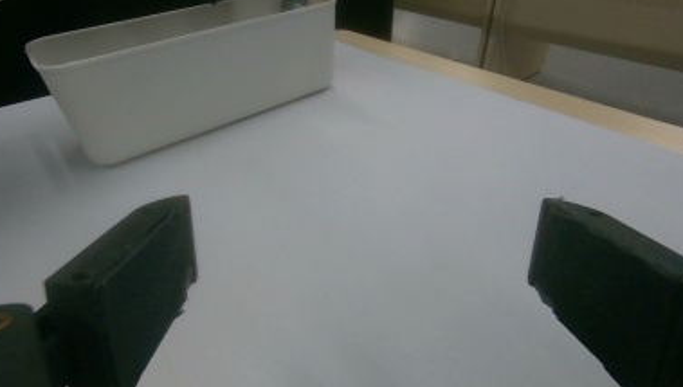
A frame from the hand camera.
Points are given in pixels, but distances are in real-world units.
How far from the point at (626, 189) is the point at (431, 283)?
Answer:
18cm
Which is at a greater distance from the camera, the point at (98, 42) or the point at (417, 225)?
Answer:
the point at (98, 42)
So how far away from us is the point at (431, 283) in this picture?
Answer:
23cm
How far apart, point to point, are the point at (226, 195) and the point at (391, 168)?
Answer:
13cm
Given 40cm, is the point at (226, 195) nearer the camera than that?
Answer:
yes
